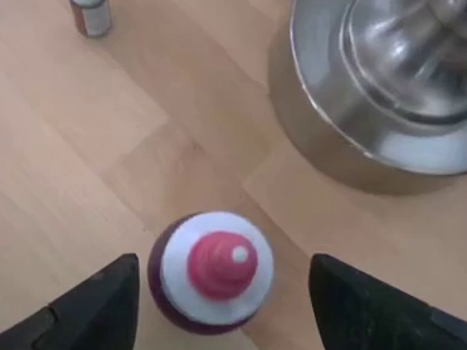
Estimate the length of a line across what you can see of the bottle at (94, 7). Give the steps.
Physical size ≈ 1.7 cm
Opposite edges: (73, 12), (108, 5)
Size in pixels = √((108 − 73)² + (12 − 5)²) = 36 px
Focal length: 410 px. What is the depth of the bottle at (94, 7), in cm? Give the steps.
Distance = focal length × physical size ÷ size in pixels = 410 × 1.7 ÷ 36 = 19.4 cm
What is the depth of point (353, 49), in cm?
18.3
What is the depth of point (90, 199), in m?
0.197
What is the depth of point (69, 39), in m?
0.217
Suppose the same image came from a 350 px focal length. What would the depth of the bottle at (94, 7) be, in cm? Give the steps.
Distance = focal length × physical size ÷ size in pixels = 350 × 1.7 ÷ 36 = 16.5 cm
